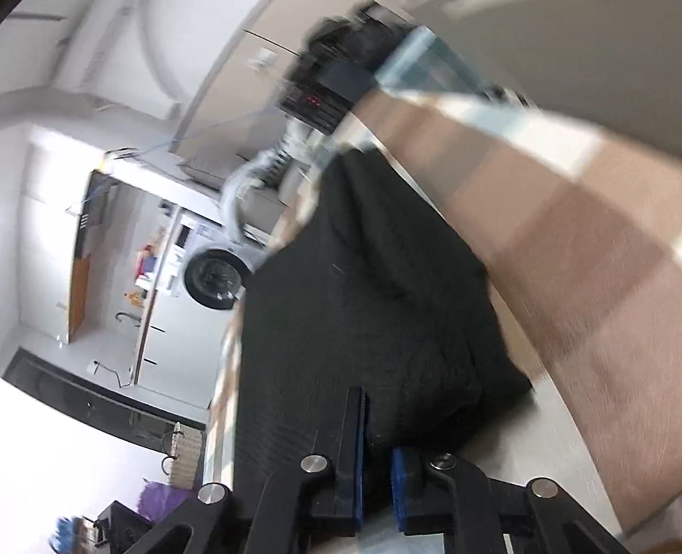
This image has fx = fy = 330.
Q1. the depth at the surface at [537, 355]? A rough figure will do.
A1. 0.1 m

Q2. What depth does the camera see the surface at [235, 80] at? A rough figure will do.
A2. 2.0 m

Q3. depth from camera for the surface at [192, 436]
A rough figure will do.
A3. 1.3 m

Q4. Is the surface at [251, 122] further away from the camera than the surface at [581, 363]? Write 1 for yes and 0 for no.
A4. 1

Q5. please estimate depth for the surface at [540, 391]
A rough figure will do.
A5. 0.1 m

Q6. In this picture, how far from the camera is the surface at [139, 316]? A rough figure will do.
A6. 2.7 m

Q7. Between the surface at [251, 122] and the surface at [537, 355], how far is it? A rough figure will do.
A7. 2.5 m

